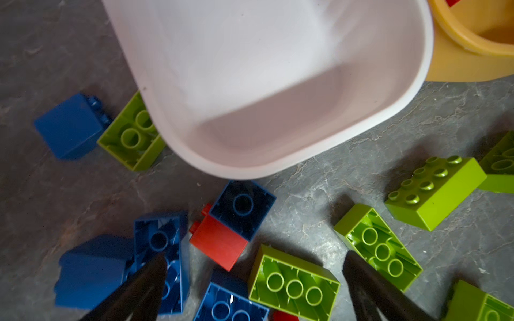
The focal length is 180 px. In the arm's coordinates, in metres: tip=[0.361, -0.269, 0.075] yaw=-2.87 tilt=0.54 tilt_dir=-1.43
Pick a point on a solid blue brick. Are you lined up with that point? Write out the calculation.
Solid blue brick: at (243, 204)
Going straight down, the gripper lands at: (251, 248)
Error right in the image ~ -0.004 m
Error up in the image ~ 0.025 m
Image right, in the arm's axes = (cos(yaw), sin(yaw)) = (cos(-2.87), sin(-2.87)) = (-0.963, -0.268)
Image up, in the arm's axes = (-sin(yaw), cos(yaw)) = (0.268, -0.963)
Move = error right * image right + error up * image up = -0.004 * (-0.963, -0.268) + 0.025 * (0.268, -0.963) = (0.011, -0.023) m
Goal = tip + move = (0.361, -0.269) + (0.011, -0.023) = (0.372, -0.292) m
Length of the move = sqrt(0.011**2 + (-0.023)**2) = 0.025 m
Lined up (within 0.02 m)? 0.025 >= 0.02, so no
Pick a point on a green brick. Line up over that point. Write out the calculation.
Green brick: at (290, 284)
Going straight down, the gripper lands at: (251, 248)
Error right in the image ~ 0.033 m
Error up in the image ~ -0.036 m
Image right, in the arm's axes = (cos(yaw), sin(yaw)) = (cos(-2.87), sin(-2.87)) = (-0.963, -0.268)
Image up, in the arm's axes = (-sin(yaw), cos(yaw)) = (0.268, -0.963)
Move = error right * image right + error up * image up = 0.033 * (-0.963, -0.268) + (-0.036) * (0.268, -0.963) = (-0.041, 0.026) m
Goal = tip + move = (0.361, -0.269) + (-0.041, 0.026) = (0.320, -0.243) m
Length of the move = sqrt((-0.041)**2 + 0.026**2) = 0.049 m
Lined up to begin with (within 0.02 m)? 0.049 >= 0.02, so no
